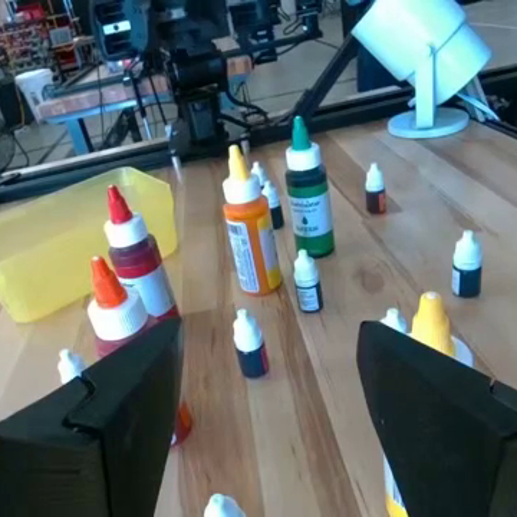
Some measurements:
In a straight line, how far is the orange bottle from the fingertips?
About 24.6 centimeters
How far is the yellow rectangular tray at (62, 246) laterally from where the fingertips are?
Left: 16.6 centimeters
What advance is still needed to bring the fingertips level with the yellow rectangular tray?
About 29.4 centimeters
